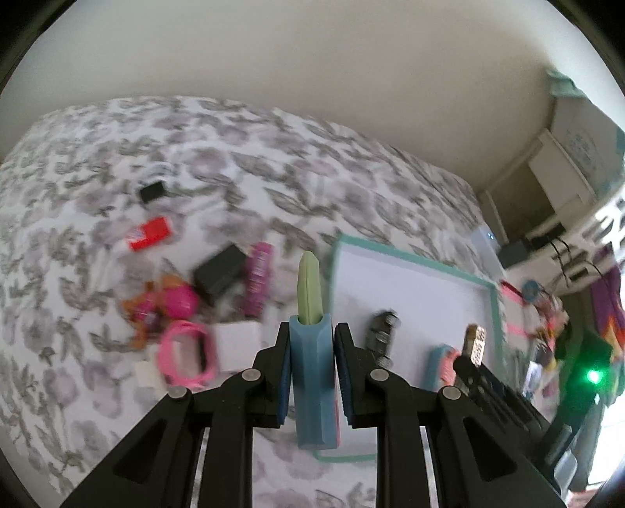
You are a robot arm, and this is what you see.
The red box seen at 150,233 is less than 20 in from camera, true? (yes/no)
yes
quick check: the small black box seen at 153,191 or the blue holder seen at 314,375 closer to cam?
blue holder
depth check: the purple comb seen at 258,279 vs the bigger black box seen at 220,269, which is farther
purple comb
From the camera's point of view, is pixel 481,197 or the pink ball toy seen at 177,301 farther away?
pixel 481,197
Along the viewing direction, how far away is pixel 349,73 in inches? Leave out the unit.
13.4
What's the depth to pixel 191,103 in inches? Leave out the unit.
13.3
